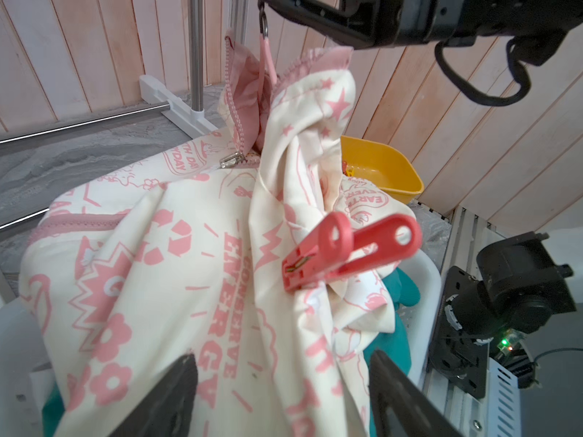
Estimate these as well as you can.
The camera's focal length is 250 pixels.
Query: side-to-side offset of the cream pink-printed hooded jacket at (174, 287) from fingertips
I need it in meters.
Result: left: 0.047 m
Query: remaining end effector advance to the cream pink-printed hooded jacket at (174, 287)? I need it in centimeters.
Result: 2.1 cm
